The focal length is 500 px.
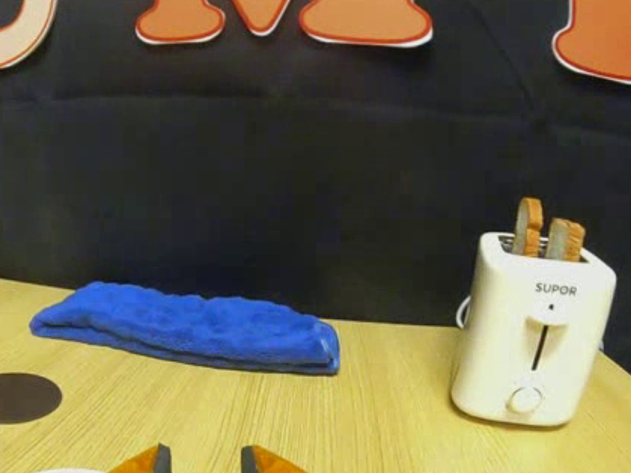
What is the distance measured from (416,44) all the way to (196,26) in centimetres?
25.2

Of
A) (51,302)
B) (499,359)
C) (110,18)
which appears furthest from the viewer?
(51,302)

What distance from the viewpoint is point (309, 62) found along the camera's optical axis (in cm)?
50.3

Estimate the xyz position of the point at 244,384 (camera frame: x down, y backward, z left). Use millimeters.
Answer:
(159, -431, 62)

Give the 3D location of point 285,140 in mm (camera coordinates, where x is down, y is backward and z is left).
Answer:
(-122, -532, 31)

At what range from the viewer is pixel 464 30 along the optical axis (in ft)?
1.529

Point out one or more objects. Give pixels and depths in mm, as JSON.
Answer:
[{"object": "folded blue towel", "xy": [188, 327], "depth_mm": 482}, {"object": "round dark brown coaster", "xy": [9, 396], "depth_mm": 327}]

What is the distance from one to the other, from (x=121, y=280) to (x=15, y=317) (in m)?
0.153

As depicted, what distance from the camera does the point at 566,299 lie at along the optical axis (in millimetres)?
334

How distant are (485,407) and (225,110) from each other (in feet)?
1.445

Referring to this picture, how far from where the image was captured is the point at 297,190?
54.8 centimetres

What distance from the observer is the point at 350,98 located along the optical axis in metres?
0.510

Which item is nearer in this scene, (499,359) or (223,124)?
(499,359)

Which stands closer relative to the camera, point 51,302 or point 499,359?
point 499,359

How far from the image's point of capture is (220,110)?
0.529 m

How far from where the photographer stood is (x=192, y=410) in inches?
14.47

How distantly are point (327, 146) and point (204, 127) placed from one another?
5.74 inches

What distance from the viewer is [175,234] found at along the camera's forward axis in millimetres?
575
